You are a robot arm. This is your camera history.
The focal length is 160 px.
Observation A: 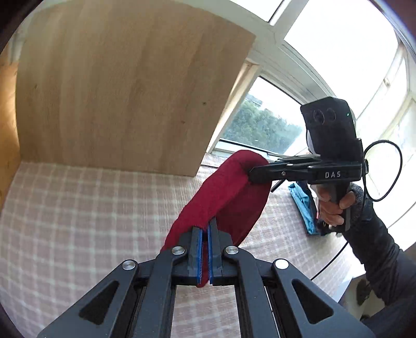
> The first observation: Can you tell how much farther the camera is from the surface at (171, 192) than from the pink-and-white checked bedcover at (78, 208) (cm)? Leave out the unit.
13.5
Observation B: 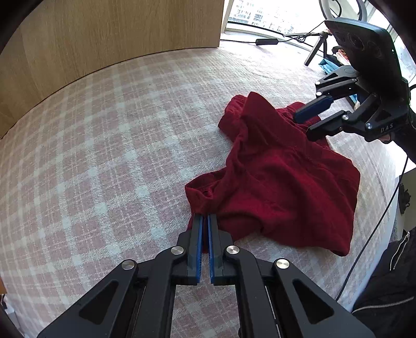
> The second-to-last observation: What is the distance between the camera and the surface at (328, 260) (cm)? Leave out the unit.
47.1
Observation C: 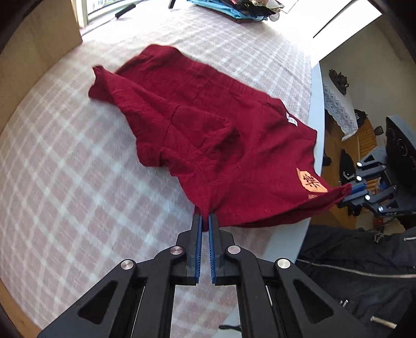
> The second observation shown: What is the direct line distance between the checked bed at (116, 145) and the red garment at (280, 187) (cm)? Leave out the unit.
17.6
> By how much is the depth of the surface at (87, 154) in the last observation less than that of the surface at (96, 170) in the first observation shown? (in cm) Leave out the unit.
18.2
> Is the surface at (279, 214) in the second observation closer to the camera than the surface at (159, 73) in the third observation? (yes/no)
yes
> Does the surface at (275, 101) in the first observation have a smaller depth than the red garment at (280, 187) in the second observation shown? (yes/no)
no
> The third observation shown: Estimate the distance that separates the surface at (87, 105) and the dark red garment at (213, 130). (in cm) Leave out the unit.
18.5
